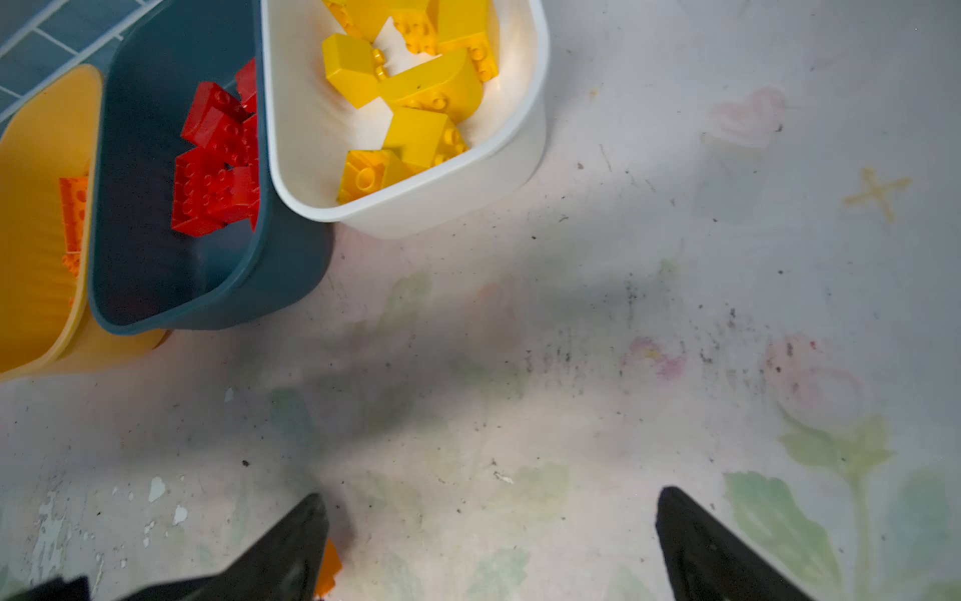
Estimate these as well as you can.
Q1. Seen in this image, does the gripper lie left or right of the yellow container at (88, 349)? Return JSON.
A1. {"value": "right"}

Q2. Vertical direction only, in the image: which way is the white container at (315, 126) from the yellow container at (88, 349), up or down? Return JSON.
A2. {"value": "up"}

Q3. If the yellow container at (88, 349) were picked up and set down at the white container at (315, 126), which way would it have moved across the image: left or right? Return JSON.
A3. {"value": "right"}

